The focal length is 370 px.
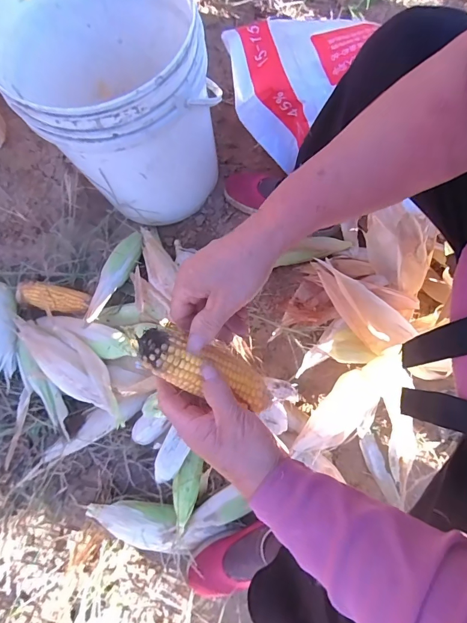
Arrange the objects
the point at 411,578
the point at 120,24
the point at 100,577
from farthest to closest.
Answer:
the point at 100,577
the point at 120,24
the point at 411,578

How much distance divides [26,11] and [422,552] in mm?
833

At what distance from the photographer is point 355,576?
27.9 centimetres

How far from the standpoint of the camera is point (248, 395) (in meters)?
0.370

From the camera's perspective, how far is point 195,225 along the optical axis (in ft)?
2.707

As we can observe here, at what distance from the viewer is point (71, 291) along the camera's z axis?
2.637 ft

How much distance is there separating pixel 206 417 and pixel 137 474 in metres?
0.508

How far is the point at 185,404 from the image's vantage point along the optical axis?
0.348 meters

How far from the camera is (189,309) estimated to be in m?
0.342

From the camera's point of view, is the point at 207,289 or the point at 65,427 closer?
the point at 207,289

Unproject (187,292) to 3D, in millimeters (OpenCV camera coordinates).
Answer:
(-40, -17, 327)

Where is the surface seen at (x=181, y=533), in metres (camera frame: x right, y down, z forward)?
(-0.088, 0.380, 0.681)

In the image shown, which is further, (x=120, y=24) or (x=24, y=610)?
(x=24, y=610)

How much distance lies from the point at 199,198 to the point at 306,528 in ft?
2.143

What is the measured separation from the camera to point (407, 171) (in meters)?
0.282

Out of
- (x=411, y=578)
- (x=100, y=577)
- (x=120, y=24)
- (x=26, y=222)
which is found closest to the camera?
(x=411, y=578)

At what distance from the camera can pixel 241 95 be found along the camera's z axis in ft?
2.185

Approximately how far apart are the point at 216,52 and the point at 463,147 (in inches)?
32.26

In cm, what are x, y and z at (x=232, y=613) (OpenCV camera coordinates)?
(-0.1, 55.3, 73.3)

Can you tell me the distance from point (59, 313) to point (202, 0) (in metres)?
0.822

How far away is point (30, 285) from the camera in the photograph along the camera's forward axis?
0.807m

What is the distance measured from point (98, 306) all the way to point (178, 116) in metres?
0.397

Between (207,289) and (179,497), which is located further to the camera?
(179,497)
